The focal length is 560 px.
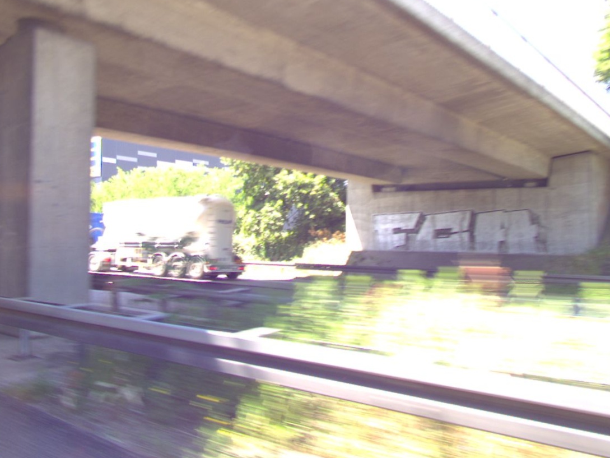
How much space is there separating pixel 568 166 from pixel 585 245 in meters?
3.63

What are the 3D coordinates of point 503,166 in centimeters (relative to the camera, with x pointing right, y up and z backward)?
(823, 255, -2376)

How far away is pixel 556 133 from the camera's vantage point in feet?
74.1

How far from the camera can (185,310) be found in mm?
12300

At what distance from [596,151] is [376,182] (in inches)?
418

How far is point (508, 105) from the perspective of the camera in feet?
59.7

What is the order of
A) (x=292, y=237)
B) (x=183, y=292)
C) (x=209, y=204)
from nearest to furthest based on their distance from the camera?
(x=183, y=292) < (x=209, y=204) < (x=292, y=237)

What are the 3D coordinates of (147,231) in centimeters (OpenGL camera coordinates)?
(-169, -3, -592)

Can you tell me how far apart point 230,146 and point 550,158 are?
15.6 metres

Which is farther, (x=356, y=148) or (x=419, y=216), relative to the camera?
(x=419, y=216)

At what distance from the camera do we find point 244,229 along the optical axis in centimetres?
2310

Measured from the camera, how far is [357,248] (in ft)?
111

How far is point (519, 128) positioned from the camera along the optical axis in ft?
70.3

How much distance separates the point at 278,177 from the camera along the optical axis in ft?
122

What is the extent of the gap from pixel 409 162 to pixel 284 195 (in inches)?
401

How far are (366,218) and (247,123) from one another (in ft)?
47.8

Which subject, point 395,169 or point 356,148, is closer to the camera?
point 356,148

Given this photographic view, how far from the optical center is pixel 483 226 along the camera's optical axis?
96.2 feet

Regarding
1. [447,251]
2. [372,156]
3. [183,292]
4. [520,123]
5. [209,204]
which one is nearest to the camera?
[183,292]

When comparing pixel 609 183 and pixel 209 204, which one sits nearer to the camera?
pixel 209 204

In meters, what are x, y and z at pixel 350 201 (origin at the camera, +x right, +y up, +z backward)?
(2.74, 1.62, -34.37)

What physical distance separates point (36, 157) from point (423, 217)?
25646mm

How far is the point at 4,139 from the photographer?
27.2 feet
